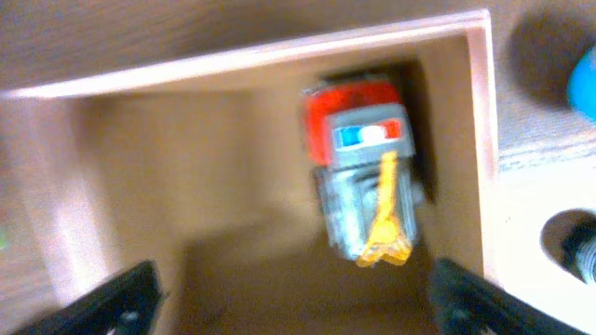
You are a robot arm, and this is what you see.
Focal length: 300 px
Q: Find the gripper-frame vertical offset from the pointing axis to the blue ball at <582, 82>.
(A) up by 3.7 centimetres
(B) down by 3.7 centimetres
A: (A) up by 3.7 centimetres
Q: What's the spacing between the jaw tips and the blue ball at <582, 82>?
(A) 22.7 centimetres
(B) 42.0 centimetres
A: (A) 22.7 centimetres
